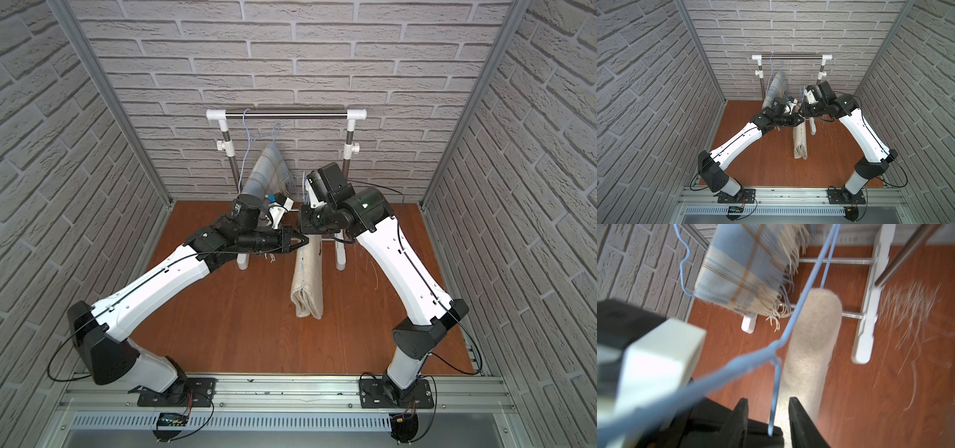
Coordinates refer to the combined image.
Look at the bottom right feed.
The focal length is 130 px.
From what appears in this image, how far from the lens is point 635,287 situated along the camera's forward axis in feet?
1.602

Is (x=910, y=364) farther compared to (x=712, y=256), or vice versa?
(x=910, y=364)

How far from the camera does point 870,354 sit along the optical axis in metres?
0.357

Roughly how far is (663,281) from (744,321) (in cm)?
42.8

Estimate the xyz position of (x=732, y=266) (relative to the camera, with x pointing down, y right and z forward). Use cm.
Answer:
(-12.6, -7.5, 25.3)

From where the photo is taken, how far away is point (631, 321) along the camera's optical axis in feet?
0.180

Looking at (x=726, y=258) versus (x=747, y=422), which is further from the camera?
(x=726, y=258)

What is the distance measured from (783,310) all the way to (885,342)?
315 mm

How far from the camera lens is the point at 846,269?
41.5cm

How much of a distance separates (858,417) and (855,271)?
40.6 cm

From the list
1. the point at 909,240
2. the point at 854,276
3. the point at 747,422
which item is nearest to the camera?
the point at 747,422

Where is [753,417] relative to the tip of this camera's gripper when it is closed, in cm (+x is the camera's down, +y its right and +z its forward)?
(22.4, -5.8, 35.0)

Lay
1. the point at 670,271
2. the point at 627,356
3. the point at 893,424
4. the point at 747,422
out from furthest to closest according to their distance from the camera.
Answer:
the point at 670,271 > the point at 893,424 > the point at 747,422 > the point at 627,356

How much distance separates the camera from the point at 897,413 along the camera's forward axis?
12.56 inches

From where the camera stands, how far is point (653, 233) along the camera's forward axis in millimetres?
494

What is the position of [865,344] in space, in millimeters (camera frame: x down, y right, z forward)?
(26, 253, 331)

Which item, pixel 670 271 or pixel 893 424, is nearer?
pixel 893 424

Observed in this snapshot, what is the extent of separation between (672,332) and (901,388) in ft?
1.599

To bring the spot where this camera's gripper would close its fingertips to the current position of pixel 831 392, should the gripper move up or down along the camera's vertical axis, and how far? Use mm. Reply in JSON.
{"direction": "down", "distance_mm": 112}

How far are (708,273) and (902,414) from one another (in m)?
0.543

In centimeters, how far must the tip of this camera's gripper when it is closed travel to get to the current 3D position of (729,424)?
3.6

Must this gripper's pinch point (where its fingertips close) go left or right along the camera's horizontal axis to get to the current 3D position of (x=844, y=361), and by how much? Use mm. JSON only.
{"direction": "right", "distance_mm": 224}

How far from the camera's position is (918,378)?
31.7cm

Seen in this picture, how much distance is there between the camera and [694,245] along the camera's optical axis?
0.636 m

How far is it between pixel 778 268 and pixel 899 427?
497 millimetres

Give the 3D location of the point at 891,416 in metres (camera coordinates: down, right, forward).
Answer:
(0.195, 0.313, 0.322)

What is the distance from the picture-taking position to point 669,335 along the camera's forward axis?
60 millimetres
